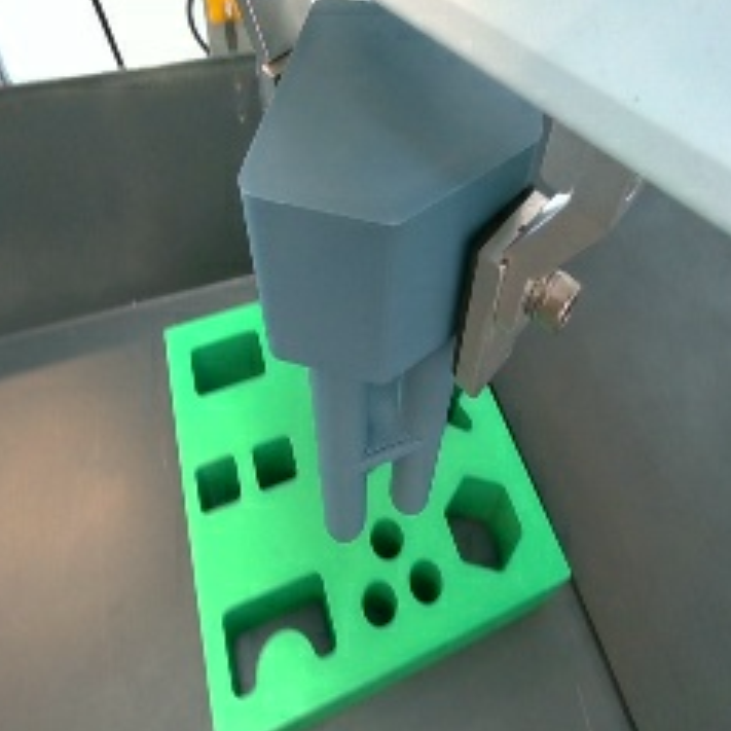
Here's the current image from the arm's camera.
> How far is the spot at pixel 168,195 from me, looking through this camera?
approximately 412 mm
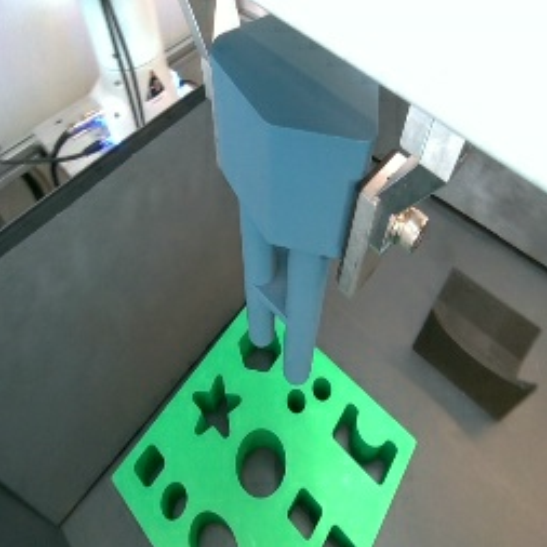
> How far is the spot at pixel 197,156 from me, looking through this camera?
approximately 452 mm
